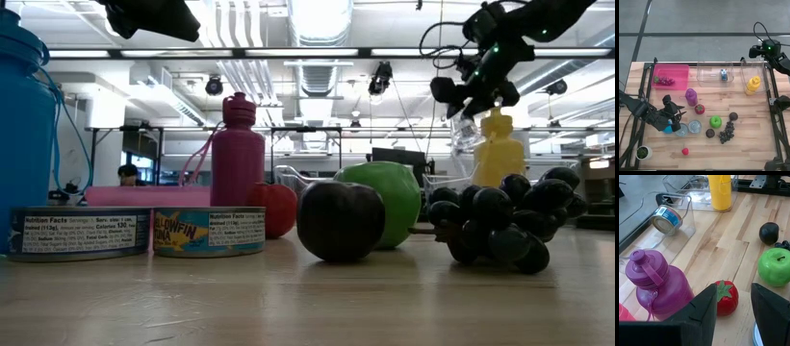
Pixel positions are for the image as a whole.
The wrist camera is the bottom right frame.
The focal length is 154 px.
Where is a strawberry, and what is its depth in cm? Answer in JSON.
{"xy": [726, 298], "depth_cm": 27.3}
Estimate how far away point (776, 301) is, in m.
0.08
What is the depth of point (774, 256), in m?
0.31
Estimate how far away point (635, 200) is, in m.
2.56
